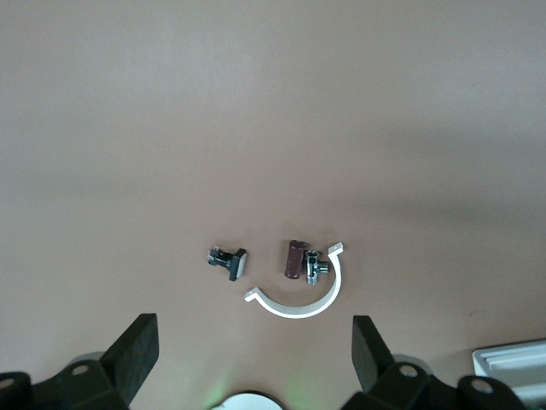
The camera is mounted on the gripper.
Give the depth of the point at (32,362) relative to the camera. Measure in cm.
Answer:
72.9cm
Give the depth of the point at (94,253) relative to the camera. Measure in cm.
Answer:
62.4cm
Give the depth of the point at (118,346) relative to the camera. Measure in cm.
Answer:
12.0cm
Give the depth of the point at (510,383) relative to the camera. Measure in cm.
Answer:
56.6cm
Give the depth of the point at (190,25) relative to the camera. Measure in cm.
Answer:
48.1cm
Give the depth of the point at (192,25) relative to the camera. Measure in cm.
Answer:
48.1cm
